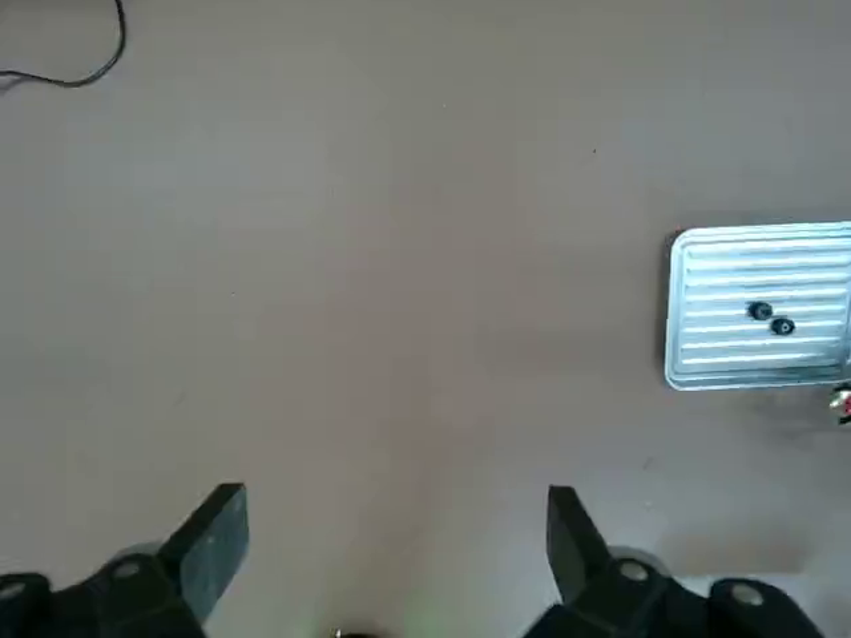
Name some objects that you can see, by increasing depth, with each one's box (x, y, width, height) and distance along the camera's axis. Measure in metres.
- small black nut: [749, 302, 25, 18]; 0.614 m
- small black nut: [770, 318, 25, 18]; 0.618 m
- silver metal tray: [665, 222, 186, 167]; 0.622 m

